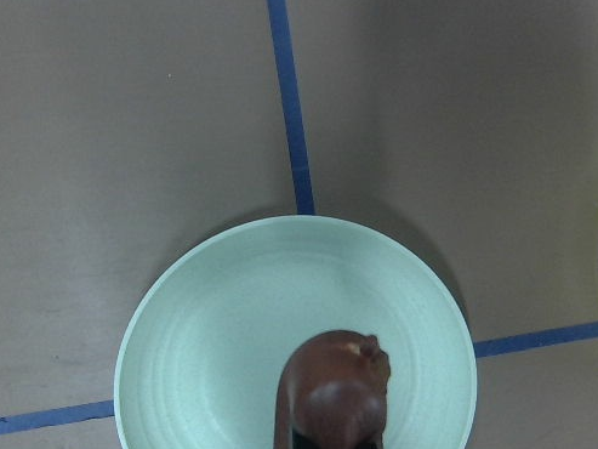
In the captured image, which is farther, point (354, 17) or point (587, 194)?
point (587, 194)

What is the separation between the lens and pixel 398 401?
13.11 inches

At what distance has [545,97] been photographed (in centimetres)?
32.5

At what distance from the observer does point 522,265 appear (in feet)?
1.095

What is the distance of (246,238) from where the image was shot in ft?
0.983

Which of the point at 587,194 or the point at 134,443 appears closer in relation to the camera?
the point at 134,443

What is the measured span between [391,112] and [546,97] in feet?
0.294

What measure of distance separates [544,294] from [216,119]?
0.218m

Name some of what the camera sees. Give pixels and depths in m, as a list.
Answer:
- bun [339,392]: 0.140 m
- plate [198,347]: 0.319 m

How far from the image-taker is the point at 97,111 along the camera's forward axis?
1.000 ft

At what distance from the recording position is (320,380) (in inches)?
5.65

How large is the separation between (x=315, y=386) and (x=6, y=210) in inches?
9.36

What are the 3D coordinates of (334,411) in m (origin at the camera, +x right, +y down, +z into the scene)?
(0.009, 0.047, 0.138)

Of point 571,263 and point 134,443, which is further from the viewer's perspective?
point 571,263

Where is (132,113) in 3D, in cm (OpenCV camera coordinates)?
(-9.1, -6.0, 30.7)

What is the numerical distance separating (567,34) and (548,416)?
0.745 feet

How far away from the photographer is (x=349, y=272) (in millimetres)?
320

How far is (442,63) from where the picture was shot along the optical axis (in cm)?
31.8
